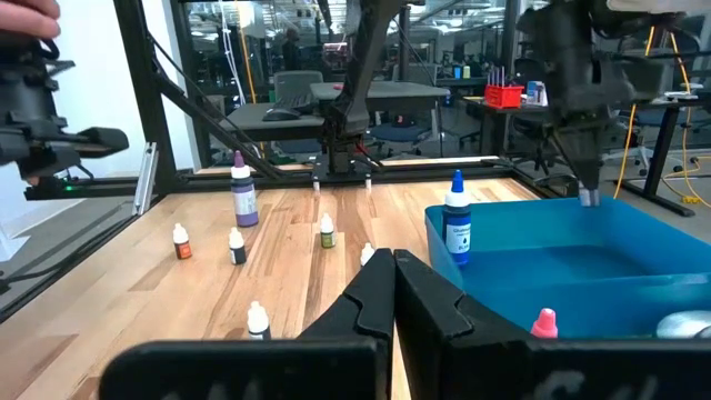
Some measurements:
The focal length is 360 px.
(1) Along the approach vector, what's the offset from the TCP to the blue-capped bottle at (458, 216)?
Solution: Around 30.0 cm to go.
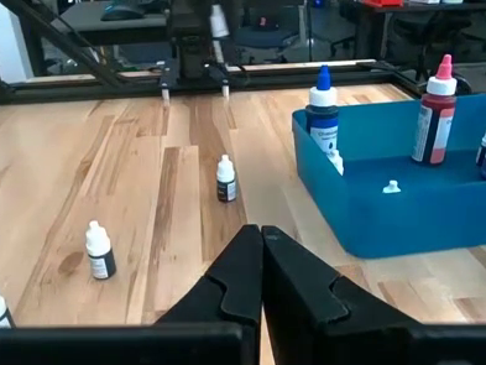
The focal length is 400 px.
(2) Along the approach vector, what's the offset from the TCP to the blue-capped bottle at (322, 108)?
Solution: Around 31.0 cm to go.
